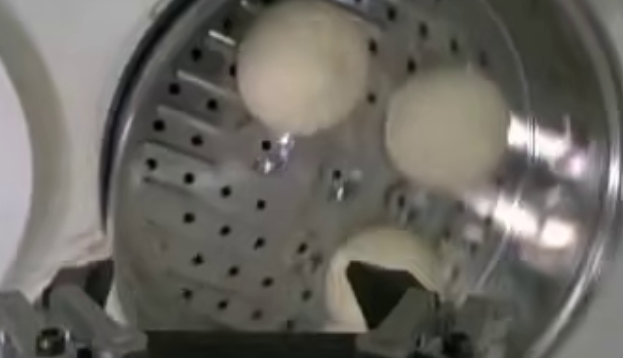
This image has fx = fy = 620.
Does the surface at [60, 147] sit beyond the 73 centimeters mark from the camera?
Nope.
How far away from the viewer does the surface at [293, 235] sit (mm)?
397 millimeters.
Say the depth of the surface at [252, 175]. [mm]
375 millimeters.
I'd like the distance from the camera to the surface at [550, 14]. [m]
0.359 meters.
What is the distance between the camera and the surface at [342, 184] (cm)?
39.9 centimeters.
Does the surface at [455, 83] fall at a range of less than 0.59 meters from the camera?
Yep.
